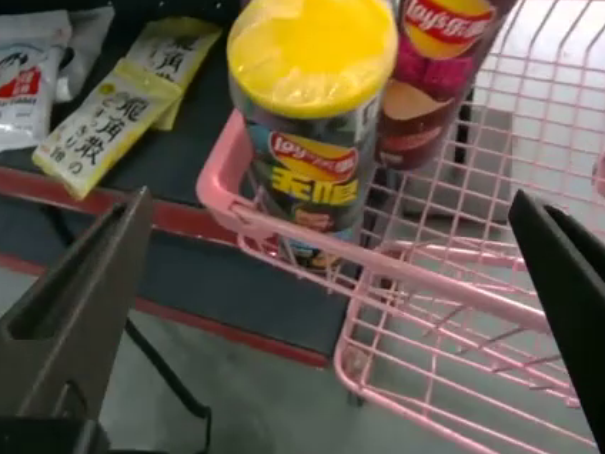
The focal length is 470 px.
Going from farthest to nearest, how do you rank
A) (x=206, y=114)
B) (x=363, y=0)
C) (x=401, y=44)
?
(x=206, y=114) → (x=401, y=44) → (x=363, y=0)

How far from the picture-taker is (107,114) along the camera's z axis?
596mm

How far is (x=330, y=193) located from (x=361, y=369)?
0.63m

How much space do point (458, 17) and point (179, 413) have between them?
913 millimetres

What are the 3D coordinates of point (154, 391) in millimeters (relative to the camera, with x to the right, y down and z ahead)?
(-307, 343, 974)

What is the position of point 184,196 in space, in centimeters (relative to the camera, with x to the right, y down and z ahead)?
(-13.6, -3.5, 53.9)

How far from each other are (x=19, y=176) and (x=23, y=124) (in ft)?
0.23

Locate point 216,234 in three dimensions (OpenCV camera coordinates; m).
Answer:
(-0.099, 0.009, 0.539)

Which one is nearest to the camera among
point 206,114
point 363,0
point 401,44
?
point 363,0

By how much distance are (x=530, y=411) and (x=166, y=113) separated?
78.0cm

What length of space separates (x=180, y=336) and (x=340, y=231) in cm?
81.0

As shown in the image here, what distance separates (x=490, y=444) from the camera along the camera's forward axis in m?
0.83

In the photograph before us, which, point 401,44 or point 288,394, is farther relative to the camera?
point 288,394

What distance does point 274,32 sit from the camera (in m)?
0.18

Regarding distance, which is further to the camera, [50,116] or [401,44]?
[50,116]

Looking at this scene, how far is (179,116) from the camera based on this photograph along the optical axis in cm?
59.9

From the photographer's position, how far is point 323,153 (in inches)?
8.21

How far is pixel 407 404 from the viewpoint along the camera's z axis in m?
0.83

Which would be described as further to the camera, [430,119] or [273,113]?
[430,119]

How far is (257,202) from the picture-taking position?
10.58 inches

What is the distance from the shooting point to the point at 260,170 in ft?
0.81

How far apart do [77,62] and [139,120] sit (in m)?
0.18

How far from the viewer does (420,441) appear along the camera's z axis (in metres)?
0.83
